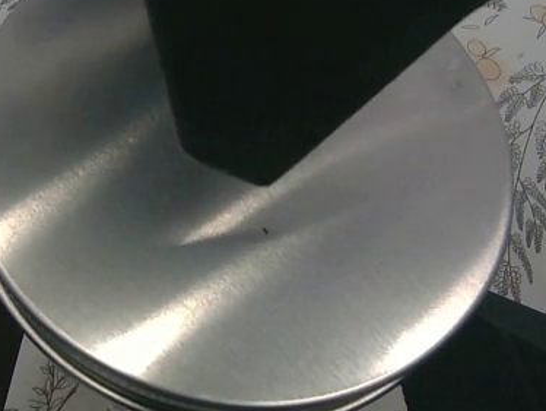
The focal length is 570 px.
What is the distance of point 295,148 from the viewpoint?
6.1cm

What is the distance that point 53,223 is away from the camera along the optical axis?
7.3 cm

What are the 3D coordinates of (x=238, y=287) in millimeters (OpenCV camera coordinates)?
(-4, 10, 73)

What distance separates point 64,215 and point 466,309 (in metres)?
0.054

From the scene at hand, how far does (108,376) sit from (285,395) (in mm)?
22

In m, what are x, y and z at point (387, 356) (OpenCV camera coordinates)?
(0.014, 0.019, 0.074)

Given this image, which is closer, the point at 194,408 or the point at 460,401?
the point at 194,408

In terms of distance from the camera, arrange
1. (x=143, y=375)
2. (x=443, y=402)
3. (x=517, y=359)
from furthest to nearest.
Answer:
1. (x=443, y=402)
2. (x=517, y=359)
3. (x=143, y=375)

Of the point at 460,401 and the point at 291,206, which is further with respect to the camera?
the point at 460,401

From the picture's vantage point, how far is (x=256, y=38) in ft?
0.159

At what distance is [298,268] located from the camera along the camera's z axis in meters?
0.075

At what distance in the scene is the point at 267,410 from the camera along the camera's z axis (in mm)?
69

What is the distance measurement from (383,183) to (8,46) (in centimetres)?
6.0

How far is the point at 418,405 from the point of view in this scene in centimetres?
12.8

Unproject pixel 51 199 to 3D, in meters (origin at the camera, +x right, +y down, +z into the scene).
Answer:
(-0.029, -0.001, 0.074)

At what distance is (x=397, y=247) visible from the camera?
0.080m

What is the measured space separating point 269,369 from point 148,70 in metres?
0.046

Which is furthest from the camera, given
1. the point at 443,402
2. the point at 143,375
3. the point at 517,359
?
the point at 443,402

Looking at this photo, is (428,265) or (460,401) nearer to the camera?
(428,265)

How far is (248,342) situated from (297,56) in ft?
0.120

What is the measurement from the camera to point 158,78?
0.084m

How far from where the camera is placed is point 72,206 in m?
0.074
